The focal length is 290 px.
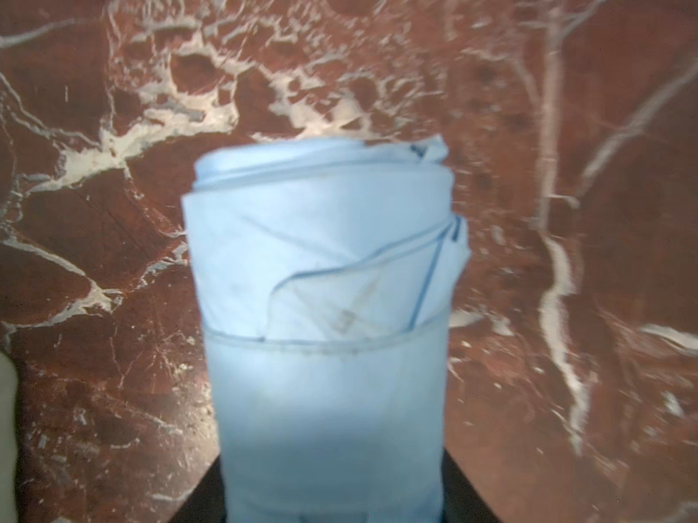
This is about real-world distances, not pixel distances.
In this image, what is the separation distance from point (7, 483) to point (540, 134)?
1.081 ft

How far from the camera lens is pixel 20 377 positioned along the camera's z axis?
5.67 inches

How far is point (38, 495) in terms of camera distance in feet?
0.48

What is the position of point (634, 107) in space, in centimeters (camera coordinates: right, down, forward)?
(15.4, -7.8, 16.8)

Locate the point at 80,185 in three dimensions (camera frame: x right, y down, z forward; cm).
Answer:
(-13.9, -3.7, 14.2)

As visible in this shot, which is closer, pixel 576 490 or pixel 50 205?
pixel 50 205

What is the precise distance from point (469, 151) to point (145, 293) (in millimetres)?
184

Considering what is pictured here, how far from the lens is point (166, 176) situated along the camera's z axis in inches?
5.75

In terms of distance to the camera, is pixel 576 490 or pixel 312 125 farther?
pixel 576 490

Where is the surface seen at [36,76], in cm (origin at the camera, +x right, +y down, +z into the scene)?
(-16.0, -8.8, 13.9)

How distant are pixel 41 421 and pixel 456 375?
0.22 meters

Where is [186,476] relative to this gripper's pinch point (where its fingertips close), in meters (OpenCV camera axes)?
(-0.082, 0.058, 0.058)

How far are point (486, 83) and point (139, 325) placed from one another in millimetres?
218

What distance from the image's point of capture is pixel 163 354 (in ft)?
0.49

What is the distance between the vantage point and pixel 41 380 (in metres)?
0.14

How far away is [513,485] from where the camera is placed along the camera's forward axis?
0.17 meters

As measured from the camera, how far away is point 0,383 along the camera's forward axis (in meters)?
0.14

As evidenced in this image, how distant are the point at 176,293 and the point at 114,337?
0.128 feet

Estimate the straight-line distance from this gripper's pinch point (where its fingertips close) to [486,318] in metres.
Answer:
0.11

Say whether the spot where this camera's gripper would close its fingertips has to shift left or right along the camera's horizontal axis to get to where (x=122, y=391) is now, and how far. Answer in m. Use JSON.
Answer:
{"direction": "left", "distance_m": 0.114}

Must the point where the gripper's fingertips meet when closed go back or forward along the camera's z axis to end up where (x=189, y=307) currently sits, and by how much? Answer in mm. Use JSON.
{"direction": "forward", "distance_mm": 53}

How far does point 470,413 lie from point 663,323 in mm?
118

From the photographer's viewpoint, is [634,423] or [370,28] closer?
[370,28]

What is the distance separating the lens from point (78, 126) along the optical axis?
0.14 metres

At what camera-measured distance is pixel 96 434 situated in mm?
149
